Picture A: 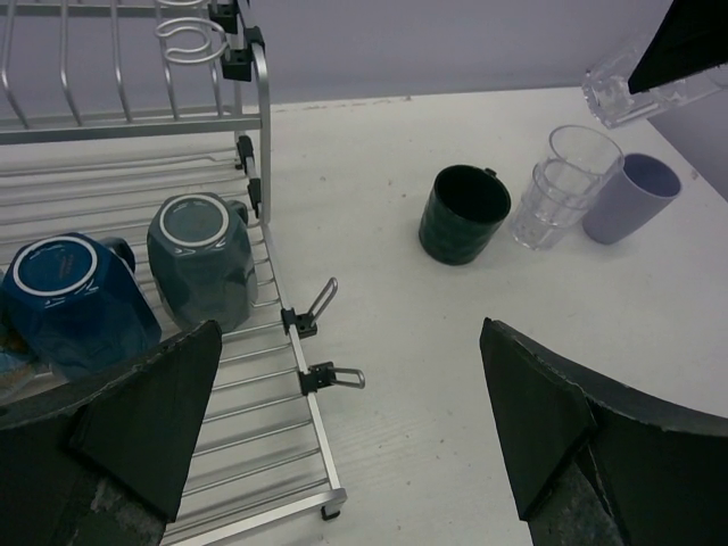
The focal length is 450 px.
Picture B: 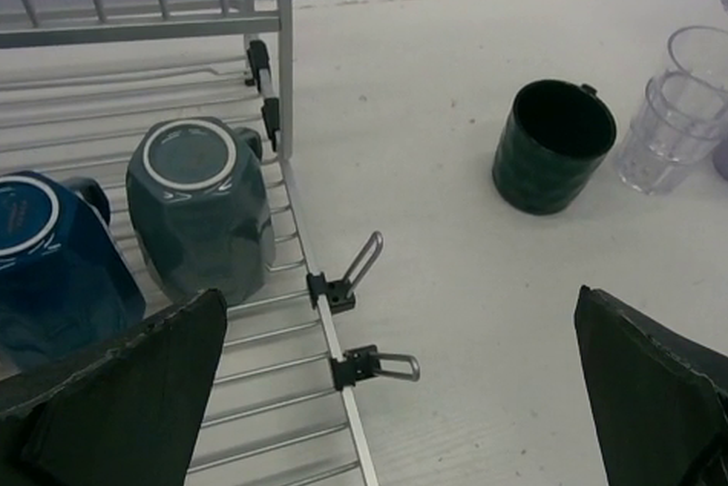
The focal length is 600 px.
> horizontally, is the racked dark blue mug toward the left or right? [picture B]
left
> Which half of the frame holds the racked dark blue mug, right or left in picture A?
left
